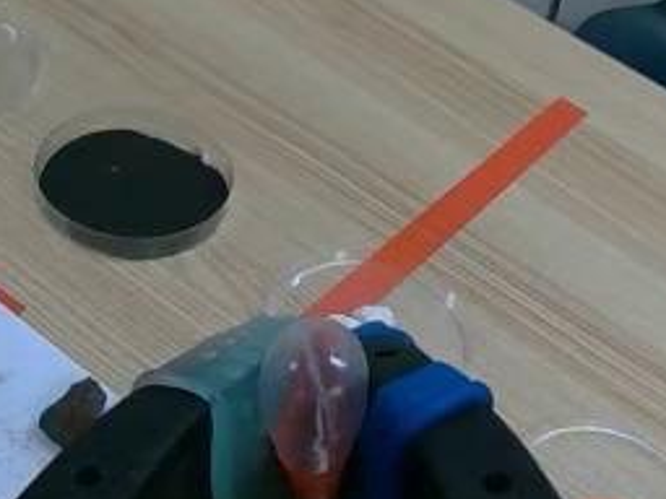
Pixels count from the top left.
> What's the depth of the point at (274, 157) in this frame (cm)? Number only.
51.8
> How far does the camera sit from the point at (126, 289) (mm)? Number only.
446
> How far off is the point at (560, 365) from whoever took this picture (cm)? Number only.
45.4
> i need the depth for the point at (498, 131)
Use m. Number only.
0.562
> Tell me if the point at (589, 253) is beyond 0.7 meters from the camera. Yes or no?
No.
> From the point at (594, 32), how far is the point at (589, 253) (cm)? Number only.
73.0
